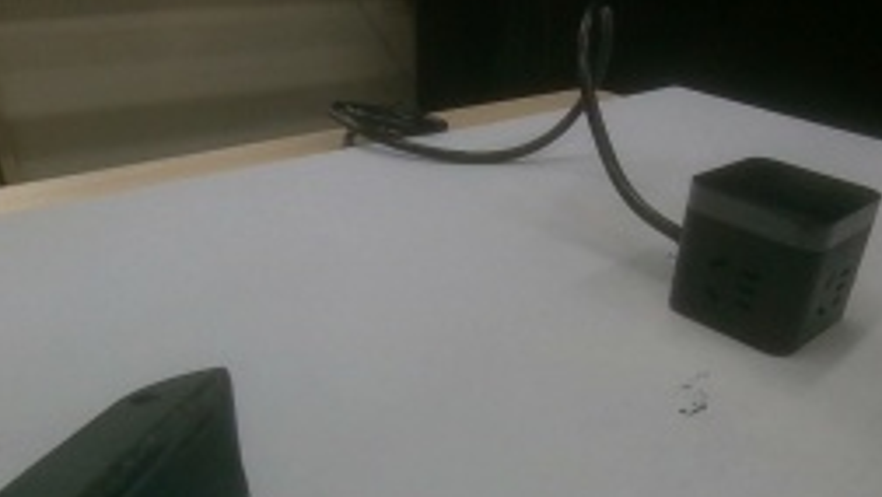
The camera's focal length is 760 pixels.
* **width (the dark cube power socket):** 7 cm
